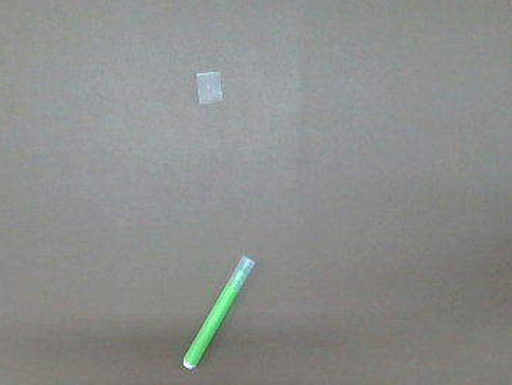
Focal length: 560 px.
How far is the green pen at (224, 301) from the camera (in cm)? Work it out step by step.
Physical span ≈ 13.3 cm
Endpoints: (186, 368), (249, 258)
Span in the image = √((249 - 186)² + (368 - 258)²) = 127 px
Distance = focal length · physical span / span in the image = 560 · 13.3 / 127 = 58.6 cm
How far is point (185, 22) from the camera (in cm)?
54.9
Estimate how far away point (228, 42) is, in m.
0.550
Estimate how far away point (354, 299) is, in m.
0.585
